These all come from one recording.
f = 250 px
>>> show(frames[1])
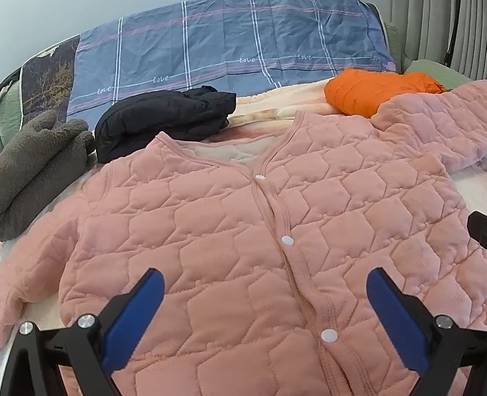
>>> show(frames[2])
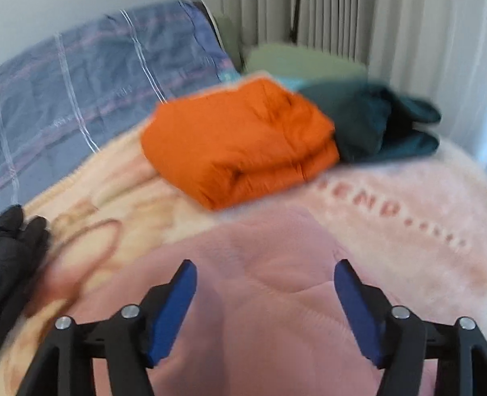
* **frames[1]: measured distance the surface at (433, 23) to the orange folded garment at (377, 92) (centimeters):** 113
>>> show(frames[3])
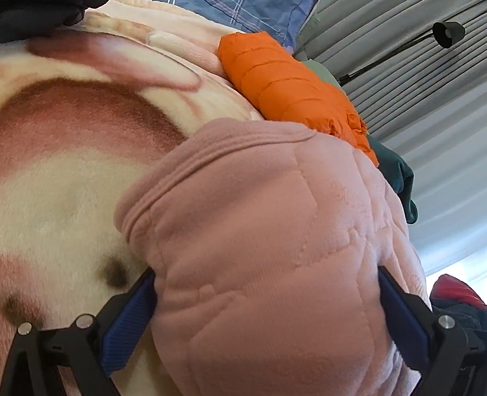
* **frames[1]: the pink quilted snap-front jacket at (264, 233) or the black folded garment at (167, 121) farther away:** black folded garment
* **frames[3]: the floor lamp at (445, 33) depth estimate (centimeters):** 59
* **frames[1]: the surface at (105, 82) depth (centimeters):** 87
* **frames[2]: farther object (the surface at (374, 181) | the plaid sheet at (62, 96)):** plaid sheet at (62, 96)
